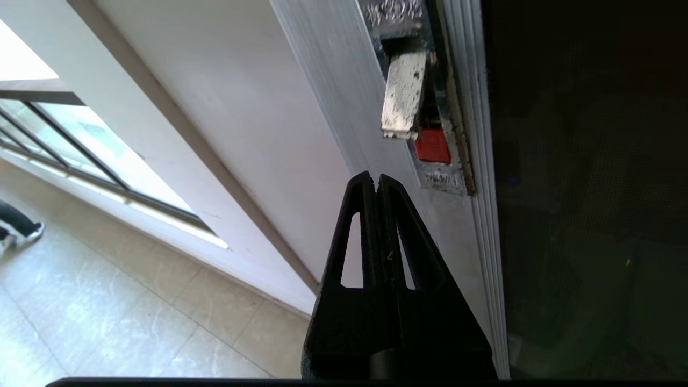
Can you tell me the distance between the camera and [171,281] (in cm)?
225.3

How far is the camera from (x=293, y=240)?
1.074 meters

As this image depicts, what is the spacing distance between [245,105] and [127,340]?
6.907 ft

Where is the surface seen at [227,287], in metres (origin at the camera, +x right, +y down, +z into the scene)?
(-0.698, 0.554, 2.053)

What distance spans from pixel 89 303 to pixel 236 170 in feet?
7.563

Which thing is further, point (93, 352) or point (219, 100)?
point (93, 352)

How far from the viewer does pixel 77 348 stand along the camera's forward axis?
2203mm

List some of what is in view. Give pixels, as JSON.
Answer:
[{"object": "door", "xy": [586, 188]}]

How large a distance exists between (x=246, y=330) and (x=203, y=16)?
1660 mm

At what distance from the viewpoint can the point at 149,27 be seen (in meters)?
0.604

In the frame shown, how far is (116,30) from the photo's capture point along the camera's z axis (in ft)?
2.172

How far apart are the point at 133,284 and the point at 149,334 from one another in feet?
1.644

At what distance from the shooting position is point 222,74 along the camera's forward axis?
0.595 m

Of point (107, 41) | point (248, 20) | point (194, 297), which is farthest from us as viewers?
point (194, 297)

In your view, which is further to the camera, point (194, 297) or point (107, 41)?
point (194, 297)

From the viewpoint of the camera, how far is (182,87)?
2.333ft

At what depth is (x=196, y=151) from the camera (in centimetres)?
85.4

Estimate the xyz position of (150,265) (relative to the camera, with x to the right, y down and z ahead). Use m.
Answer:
(-1.366, 0.504, 2.435)
